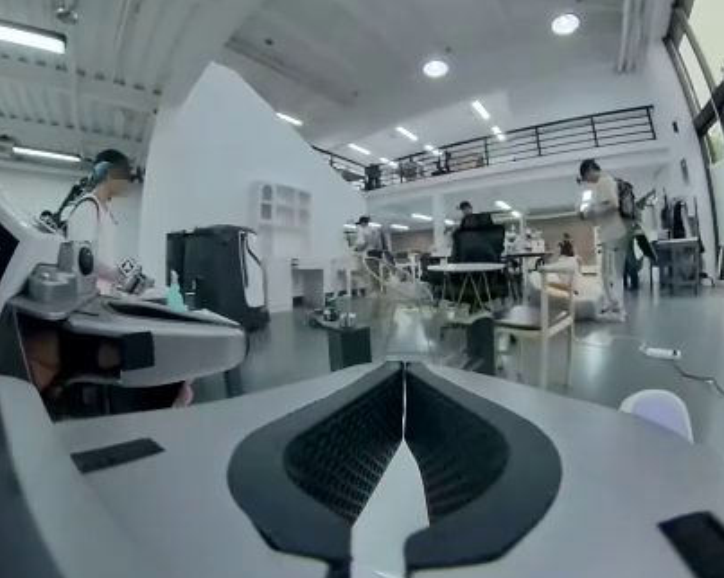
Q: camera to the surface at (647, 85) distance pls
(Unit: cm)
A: 232 cm
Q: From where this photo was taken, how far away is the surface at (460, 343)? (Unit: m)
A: 2.12 m
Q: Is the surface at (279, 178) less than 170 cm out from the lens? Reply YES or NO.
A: NO
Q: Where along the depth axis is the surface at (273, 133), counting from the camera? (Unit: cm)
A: 381 cm
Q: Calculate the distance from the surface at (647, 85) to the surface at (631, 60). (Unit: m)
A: 0.57 m
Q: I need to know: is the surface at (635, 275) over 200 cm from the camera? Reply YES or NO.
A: YES
